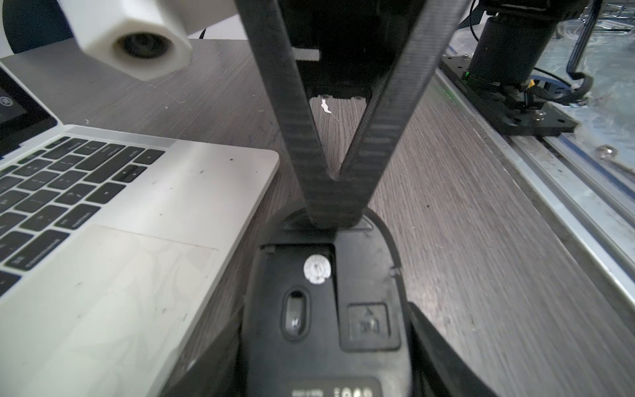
- distance camera to pixel (450, 317): 10 cm
- closest between pixel (331, 315) and pixel (488, 52): pixel (331, 315)
- camera depth of pixel (410, 255): 13 cm
- which farther pixel (554, 135) or pixel (401, 127): pixel (554, 135)
- depth to pixel (66, 375): 9 cm
